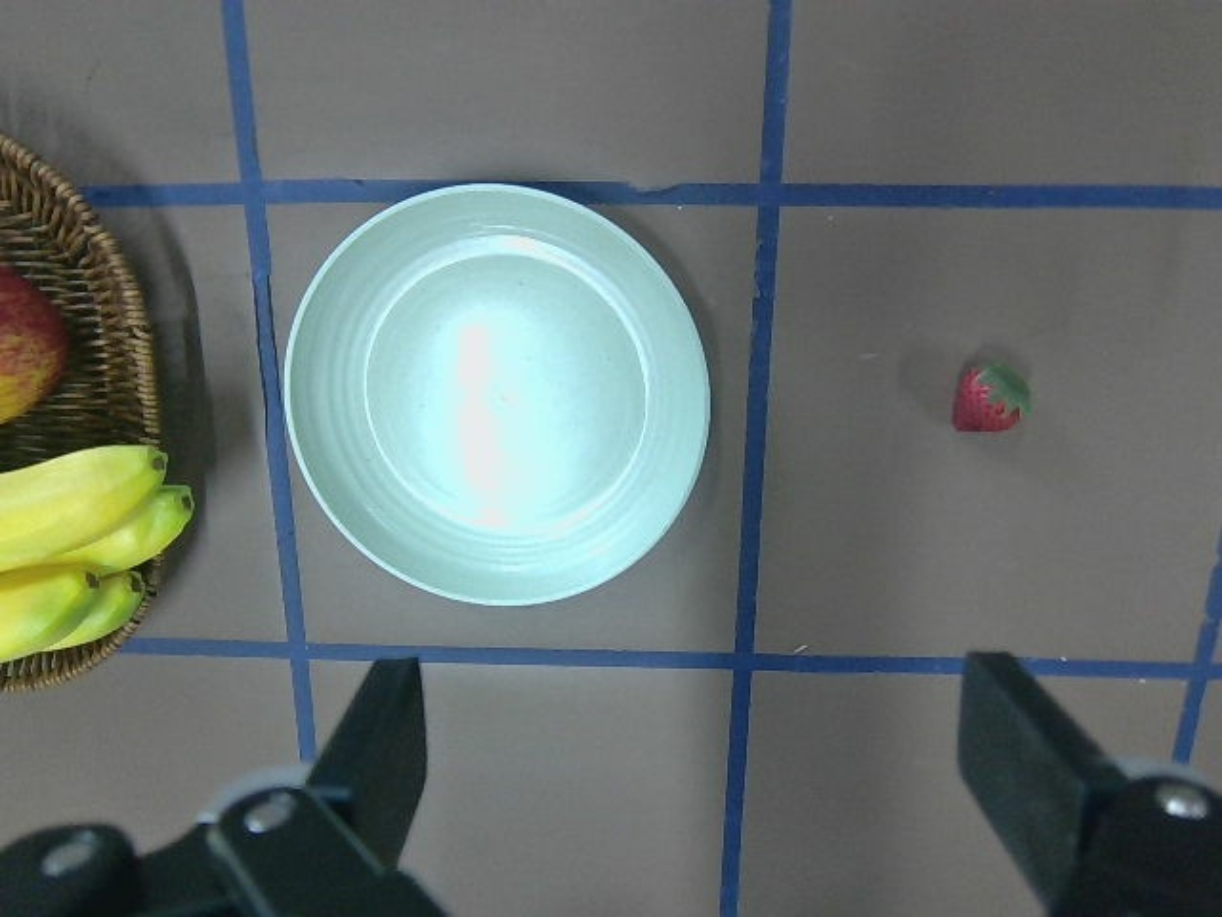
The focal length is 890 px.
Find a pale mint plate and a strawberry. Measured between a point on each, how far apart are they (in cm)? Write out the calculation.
Pale mint plate: pixel (499, 377), depth ≈ 42.6 cm
Strawberry: pixel (995, 396), depth ≈ 39.8 cm
Gap in the image plane ≈ 22.5 cm
Depth gap = 42.6 - 39.8 = 2.8 cm
Total distance = sqrt(gap in the image plane^2 + depth gap^2) = sqrt(22.5^2 + 2.8^2) = 22.7 cm
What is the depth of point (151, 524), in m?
0.39
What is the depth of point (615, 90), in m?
0.40
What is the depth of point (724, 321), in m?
0.42
